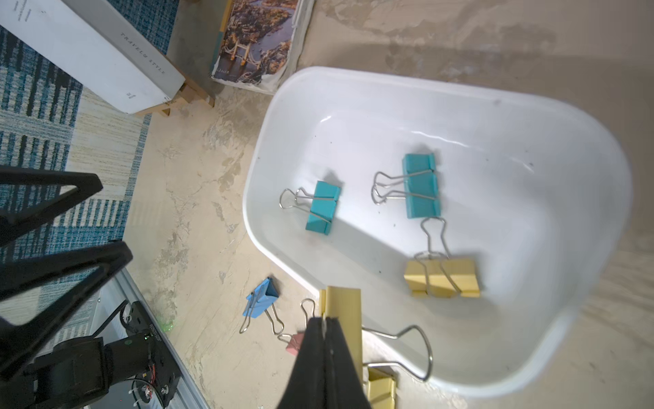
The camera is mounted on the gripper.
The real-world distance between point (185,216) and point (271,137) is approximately twenty-nine centimetres.
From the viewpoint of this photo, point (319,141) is twenty-seven centimetres away.
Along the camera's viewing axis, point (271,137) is twenty-four centimetres out.
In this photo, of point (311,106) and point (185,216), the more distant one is point (185,216).
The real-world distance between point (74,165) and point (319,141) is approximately fifty-nine centimetres.
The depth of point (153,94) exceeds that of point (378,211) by eleven centimetres.
